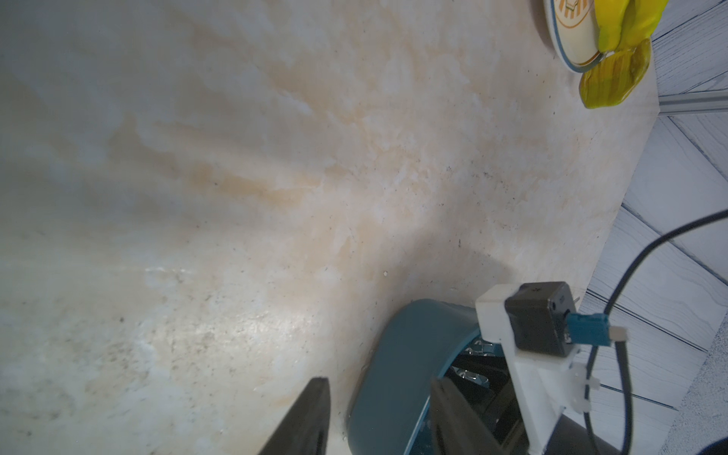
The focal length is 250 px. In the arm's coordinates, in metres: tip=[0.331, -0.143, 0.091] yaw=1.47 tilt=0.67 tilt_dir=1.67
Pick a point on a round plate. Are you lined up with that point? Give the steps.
Round plate: at (570, 14)
Spot straight below the gripper: (291, 291)
Gap right in the image ≈ 0.273 m
Gap up in the image ≈ 0.179 m
Image right, in the arm's axes = (cos(yaw), sin(yaw)) = (cos(1.47), sin(1.47)) = (0.101, 0.995)
Image up, in the arm's axes = (-sin(yaw), cos(yaw)) = (-0.995, 0.101)
Move = gap right × image right + gap up × image up = 0.273 × (0.101, 0.995) + 0.179 × (-0.995, 0.101) = (-0.151, 0.290) m
Target = tip + move = (0.331, -0.143) + (-0.151, 0.290) = (0.180, 0.147) m
Length of the move = √((-0.151)² + 0.290²) = 0.327 m
Lined up (within 0.02 m)? 0.327 ≥ 0.02, so no
